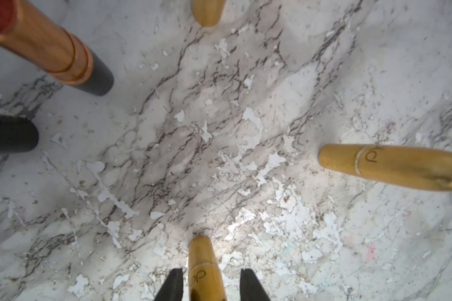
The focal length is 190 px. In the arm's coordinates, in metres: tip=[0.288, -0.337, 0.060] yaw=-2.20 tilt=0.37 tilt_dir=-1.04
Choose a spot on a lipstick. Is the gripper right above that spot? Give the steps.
Lipstick: at (207, 289)
Where the gripper would land: (209, 276)
Gap right in the picture: about -0.001 m
Gap up in the picture: about -0.003 m
Picture right, in the arm's axes = (cos(yaw), sin(yaw)) = (cos(-2.20), sin(-2.20)) = (-0.589, -0.808)
Picture up, in the arm's axes = (-sin(yaw), cos(yaw)) = (0.808, -0.589)
Move = gap right * picture right + gap up * picture up = -0.001 * (-0.589, -0.808) + (-0.003) * (0.808, -0.589) = (-0.002, 0.003) m
New position = tip + move = (0.288, -0.337) + (-0.002, 0.003) = (0.286, -0.334) m
Distance to move = sqrt((-0.002)^2 + 0.003^2) = 0.004 m
Lined up (within 0.02 m)? 0.004 < 0.02, so yes
